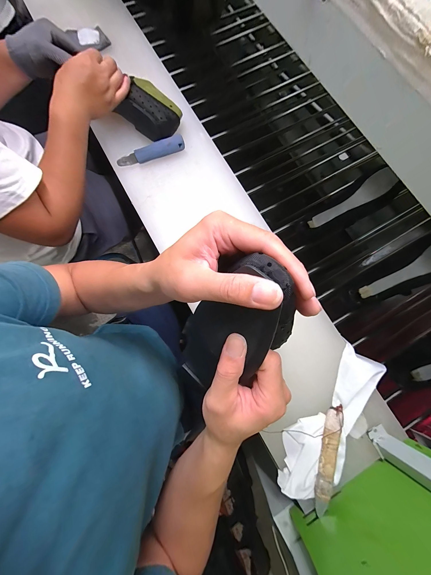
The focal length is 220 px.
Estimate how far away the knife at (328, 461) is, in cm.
38.2
